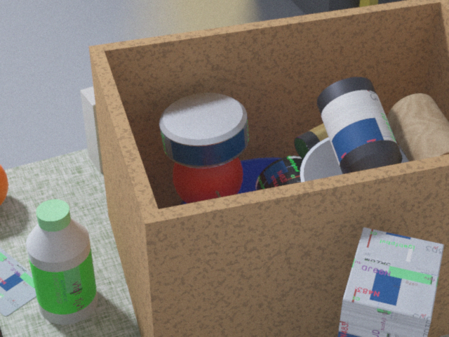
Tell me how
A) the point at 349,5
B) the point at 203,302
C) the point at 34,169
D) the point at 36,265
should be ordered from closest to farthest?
the point at 203,302 → the point at 36,265 → the point at 34,169 → the point at 349,5

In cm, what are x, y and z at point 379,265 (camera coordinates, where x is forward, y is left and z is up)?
(62.1, -11.5, -7.2)

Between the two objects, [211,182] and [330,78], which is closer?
[211,182]

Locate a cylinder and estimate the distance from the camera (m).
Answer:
[419,127], 0.744 m

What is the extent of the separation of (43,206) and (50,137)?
4.751 feet

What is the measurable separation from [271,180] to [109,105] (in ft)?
0.610

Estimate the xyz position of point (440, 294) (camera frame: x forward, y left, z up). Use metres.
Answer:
(0.768, -0.199, -0.116)

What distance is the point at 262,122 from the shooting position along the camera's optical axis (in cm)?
90.6

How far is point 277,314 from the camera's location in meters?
0.718

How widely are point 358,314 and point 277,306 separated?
0.406 feet

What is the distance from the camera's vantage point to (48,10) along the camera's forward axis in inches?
106.73

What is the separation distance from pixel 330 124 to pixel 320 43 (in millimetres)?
144

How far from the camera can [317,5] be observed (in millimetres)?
2598

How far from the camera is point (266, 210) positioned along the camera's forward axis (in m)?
0.637

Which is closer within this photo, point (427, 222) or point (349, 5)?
point (427, 222)

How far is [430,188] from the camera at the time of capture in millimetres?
674

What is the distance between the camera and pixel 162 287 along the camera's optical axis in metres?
0.657

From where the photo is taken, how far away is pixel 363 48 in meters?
0.882
